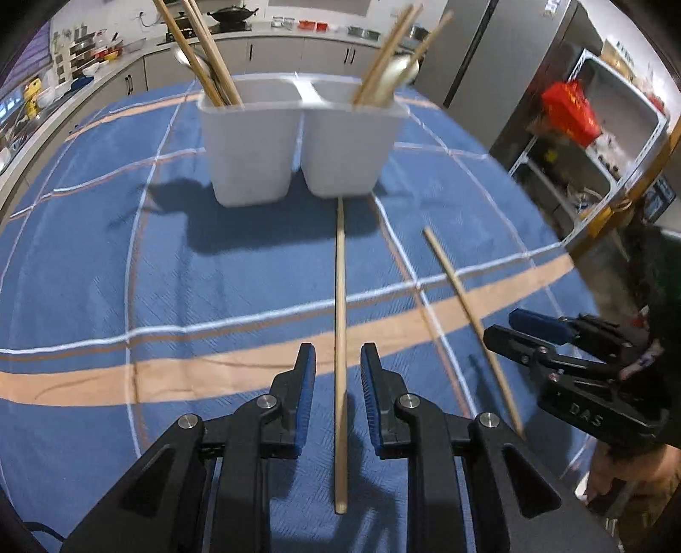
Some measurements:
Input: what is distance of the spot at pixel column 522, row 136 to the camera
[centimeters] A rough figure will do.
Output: Approximately 107 centimeters
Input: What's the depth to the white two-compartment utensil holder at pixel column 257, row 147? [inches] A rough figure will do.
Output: Approximately 6 inches
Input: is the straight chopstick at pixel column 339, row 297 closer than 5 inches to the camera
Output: No
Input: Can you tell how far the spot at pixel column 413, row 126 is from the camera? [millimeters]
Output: Approximately 361 millimeters
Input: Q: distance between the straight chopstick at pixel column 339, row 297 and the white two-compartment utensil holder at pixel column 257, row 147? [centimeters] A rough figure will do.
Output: Approximately 12 centimeters
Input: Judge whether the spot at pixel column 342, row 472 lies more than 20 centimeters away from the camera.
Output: No
